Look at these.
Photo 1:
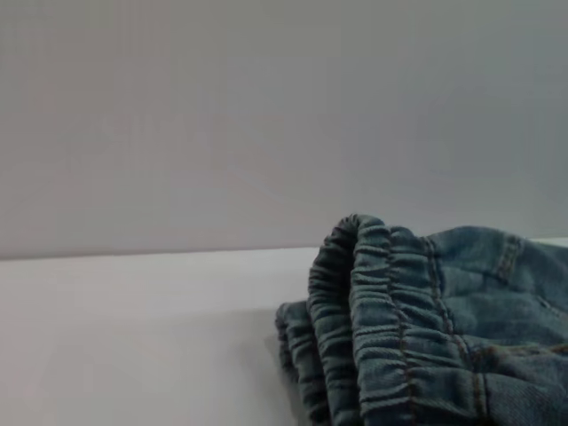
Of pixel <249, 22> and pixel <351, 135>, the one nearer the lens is pixel <249, 22>.
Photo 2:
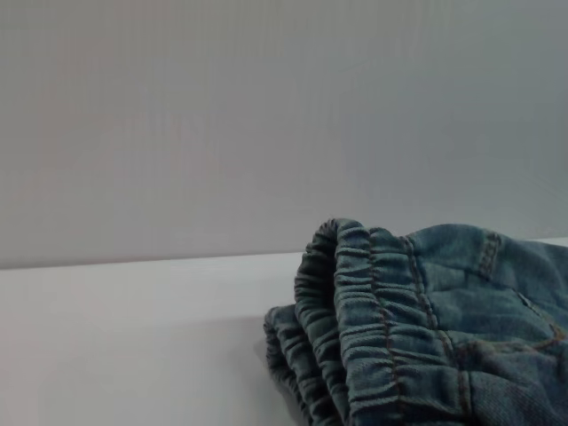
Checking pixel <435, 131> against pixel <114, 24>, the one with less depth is pixel <114, 24>.
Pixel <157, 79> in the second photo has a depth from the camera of 13 in.
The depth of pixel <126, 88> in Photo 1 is 12 in.
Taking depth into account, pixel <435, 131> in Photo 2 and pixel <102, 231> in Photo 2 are 10 in apart.
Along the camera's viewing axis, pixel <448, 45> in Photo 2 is 14 in out.
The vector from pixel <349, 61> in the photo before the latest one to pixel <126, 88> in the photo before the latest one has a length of 5 in.
